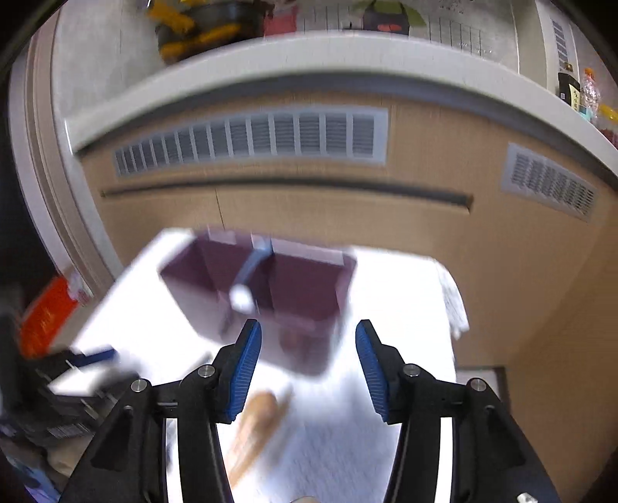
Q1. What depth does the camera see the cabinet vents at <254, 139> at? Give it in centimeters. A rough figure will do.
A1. 32

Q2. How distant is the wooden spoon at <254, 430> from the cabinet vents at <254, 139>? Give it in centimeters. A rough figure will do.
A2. 37

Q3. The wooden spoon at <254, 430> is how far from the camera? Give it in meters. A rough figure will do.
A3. 0.18

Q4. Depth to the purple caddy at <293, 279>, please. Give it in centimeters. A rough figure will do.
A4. 24

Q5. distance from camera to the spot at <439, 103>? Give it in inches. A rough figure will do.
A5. 9

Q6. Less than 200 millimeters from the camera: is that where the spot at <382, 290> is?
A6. No

